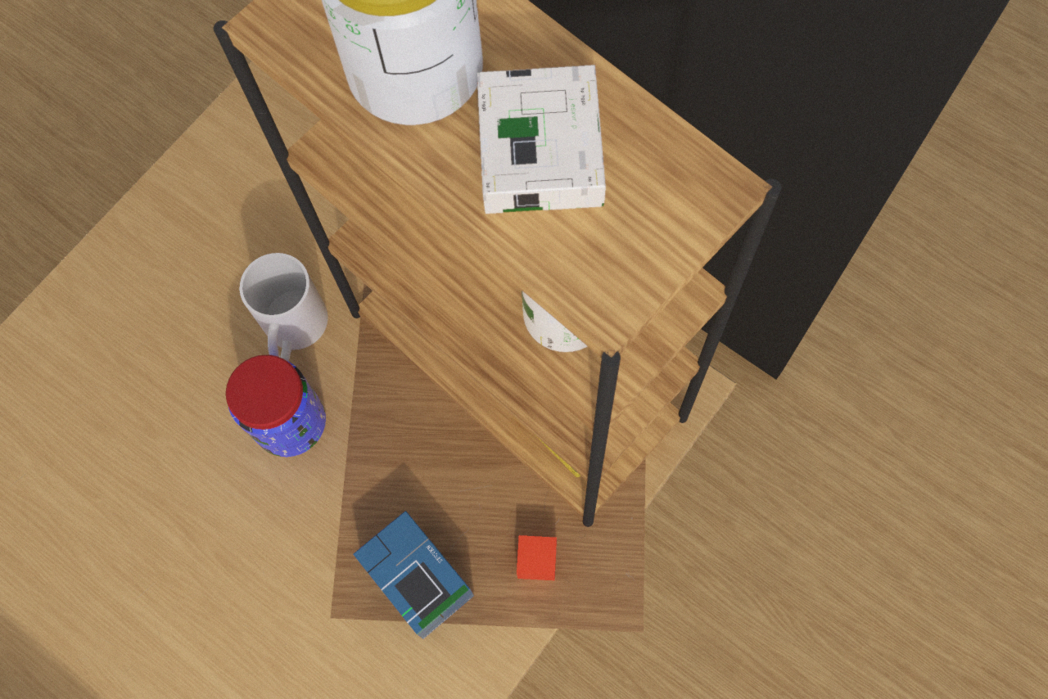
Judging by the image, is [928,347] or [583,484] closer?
[583,484]

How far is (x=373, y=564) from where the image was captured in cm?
111.5

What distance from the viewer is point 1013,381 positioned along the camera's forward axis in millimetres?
2099

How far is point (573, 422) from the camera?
1022mm

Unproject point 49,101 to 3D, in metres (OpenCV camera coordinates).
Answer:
(-0.987, -0.517, 2.353)

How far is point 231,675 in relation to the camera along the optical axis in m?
1.142

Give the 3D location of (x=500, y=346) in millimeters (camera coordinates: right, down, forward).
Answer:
(-18, -2, 866)

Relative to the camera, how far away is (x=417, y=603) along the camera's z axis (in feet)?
3.614

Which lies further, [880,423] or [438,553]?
[880,423]

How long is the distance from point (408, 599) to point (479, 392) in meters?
0.237

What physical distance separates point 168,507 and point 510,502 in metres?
0.363

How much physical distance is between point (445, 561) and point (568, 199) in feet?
1.733

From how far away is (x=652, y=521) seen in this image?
2.032 metres

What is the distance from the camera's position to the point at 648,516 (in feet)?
6.680

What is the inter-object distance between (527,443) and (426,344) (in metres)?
0.156

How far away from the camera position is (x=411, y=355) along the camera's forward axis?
123.2cm

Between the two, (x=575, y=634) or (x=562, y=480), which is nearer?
(x=562, y=480)

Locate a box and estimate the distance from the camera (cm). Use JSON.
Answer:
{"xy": [540, 139], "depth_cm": 69.1}
